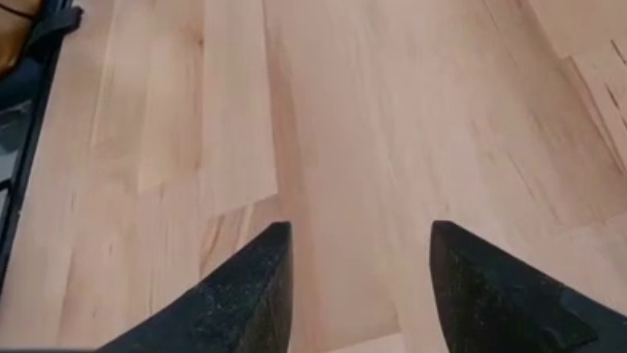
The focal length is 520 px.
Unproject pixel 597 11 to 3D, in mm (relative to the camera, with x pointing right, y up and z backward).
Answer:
(123, 71, -218)

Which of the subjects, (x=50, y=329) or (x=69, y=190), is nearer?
(x=50, y=329)

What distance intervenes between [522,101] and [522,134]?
0.054ft

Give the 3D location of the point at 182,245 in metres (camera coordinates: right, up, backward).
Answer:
(-0.066, -0.034, -0.264)

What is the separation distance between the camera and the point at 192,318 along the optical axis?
0.217 feet

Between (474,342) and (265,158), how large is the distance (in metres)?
0.190

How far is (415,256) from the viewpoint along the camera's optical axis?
20.5 centimetres

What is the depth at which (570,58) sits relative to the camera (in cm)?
21.5

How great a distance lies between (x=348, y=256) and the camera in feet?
0.718

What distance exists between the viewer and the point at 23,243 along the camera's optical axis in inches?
12.81

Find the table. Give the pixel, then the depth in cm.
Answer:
(354, 101), 25.6 cm

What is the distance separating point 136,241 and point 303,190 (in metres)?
0.101

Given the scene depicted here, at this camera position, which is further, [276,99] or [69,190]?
[69,190]

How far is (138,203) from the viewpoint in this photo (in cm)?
29.3

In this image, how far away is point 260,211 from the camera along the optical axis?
0.823ft

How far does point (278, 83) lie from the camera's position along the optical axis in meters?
0.287

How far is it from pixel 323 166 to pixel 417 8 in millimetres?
99
